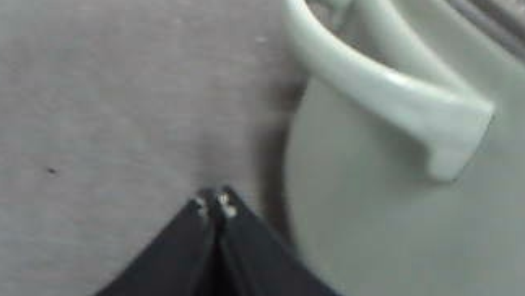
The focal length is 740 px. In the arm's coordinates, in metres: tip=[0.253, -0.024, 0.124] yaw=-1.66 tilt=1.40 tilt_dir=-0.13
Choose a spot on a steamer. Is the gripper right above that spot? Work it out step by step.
Steamer: at (399, 225)
Where the gripper would land: below the picture
Error right in the picture: about 0.063 m
Error up in the picture: about 0.055 m
Picture right, in the arm's axes = (cos(yaw), sin(yaw)) = (cos(-1.66), sin(-1.66)) = (-0.089, -0.996)
Picture up, in the arm's axes = (-sin(yaw), cos(yaw)) = (0.996, -0.089)
Move = error right * picture right + error up * picture up = 0.063 * (-0.089, -0.996) + 0.055 * (0.996, -0.089) = (0.049, -0.068) m
New position = tip + move = (0.253, -0.024) + (0.049, -0.068) = (0.302, -0.092) m
Distance to move = sqrt(0.049^2 + (-0.068)^2) = 0.084 m
Lined up (within 0.02 m)? 0.084 >= 0.02, so no
